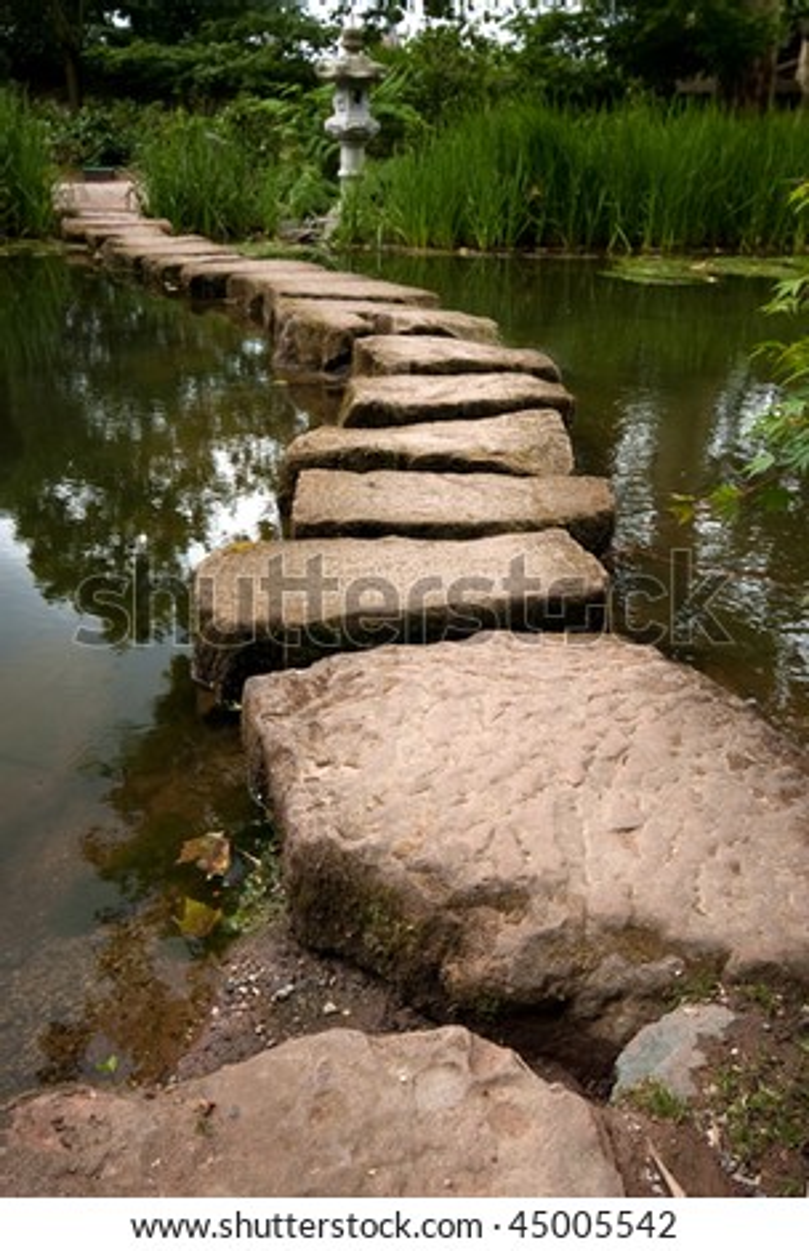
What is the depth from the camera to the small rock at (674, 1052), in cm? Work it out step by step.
Opposite edges: (613, 1096), (734, 1013)
Real size parallel to the image plane ≈ 13.8 cm
Size in pixels = √((734 - 613)² + (1096 - 1013)²) = 147 px
Focal length ≈ 1140 px
Depth = focal length · real size / size in pixels = 1140 · 13.8 / 147 = 107.0 cm
